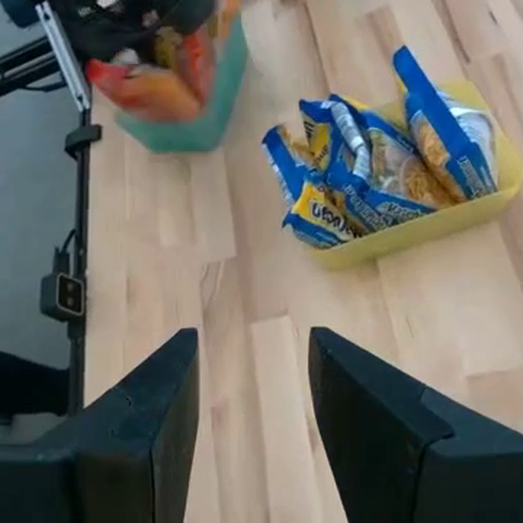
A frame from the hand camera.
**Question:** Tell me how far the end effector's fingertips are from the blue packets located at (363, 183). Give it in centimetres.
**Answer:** About 29.2 cm straight-line.

